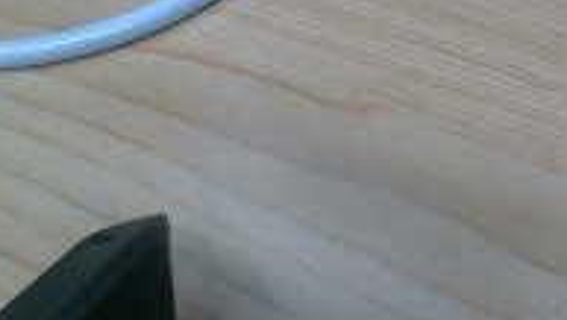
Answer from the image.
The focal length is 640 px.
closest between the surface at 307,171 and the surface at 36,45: the surface at 307,171
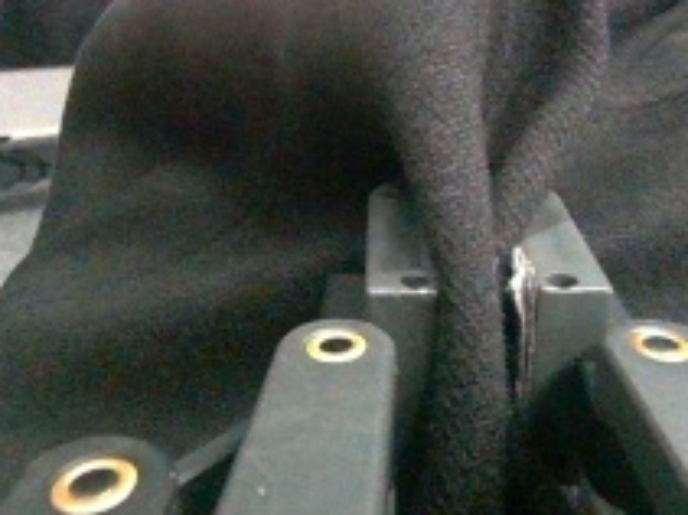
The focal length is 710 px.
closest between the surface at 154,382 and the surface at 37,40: the surface at 154,382
